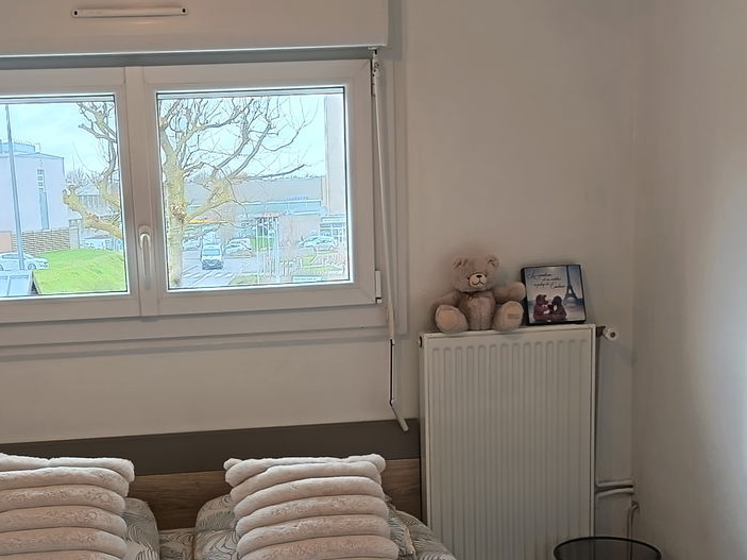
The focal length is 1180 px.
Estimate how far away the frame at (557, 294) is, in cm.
353.2
